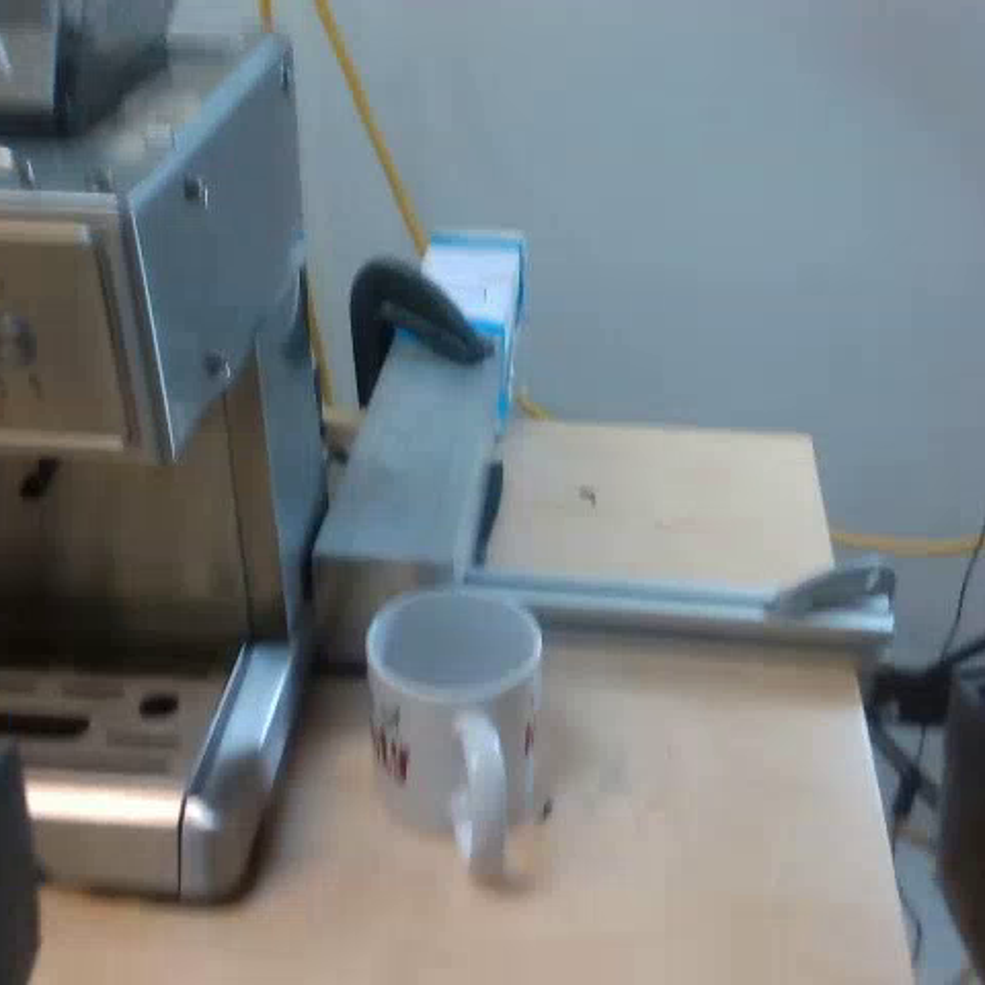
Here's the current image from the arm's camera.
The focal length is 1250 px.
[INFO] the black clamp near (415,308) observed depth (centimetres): 87.5
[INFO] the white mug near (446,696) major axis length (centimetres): 12.9
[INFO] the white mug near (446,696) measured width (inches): 3.1
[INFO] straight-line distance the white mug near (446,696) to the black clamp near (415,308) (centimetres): 39.9
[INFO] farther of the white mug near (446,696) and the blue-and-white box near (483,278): blue-and-white box
